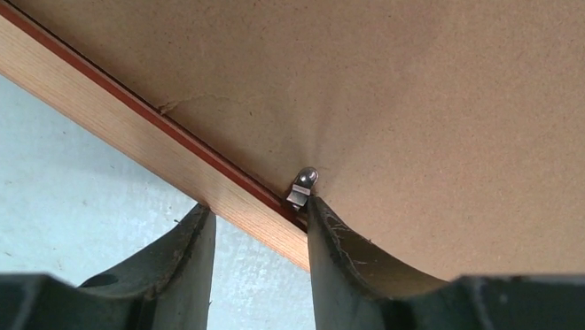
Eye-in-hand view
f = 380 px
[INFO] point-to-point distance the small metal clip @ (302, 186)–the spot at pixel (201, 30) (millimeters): 68
